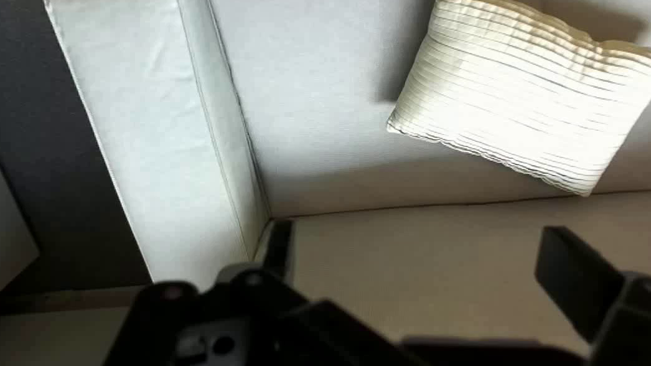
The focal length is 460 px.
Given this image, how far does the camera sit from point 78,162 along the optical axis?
4.796 feet

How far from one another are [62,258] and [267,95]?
1236mm

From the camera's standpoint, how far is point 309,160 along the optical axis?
0.936 m

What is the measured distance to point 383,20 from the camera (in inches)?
31.80

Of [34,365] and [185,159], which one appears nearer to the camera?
[185,159]

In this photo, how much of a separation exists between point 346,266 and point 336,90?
33.1cm

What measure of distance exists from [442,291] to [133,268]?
128.3 centimetres

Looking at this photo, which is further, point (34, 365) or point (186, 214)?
point (34, 365)

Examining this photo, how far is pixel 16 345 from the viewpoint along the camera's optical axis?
1480 millimetres

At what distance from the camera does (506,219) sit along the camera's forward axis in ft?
2.983

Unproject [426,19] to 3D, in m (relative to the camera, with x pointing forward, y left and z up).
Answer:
(0.801, -0.174, 0.282)

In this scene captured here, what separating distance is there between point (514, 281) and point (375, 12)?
1.713 ft

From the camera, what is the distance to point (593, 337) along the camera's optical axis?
0.418ft

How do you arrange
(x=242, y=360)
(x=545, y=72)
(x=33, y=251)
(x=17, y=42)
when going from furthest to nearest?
(x=33, y=251)
(x=17, y=42)
(x=545, y=72)
(x=242, y=360)

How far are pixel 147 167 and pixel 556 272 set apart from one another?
0.847 m

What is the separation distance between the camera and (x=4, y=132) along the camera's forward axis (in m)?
1.425

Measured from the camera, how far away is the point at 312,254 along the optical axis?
0.885 metres

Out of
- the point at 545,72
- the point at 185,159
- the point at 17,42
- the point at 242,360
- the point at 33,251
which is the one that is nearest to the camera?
the point at 242,360

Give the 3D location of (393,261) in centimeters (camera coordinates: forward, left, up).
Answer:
(84.7, -12.6, -14.7)

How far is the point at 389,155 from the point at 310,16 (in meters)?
0.304

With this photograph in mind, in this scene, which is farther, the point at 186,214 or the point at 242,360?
the point at 186,214

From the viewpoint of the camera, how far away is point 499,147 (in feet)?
2.586

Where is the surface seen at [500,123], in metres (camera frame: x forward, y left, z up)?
(0.760, -0.289, 0.098)
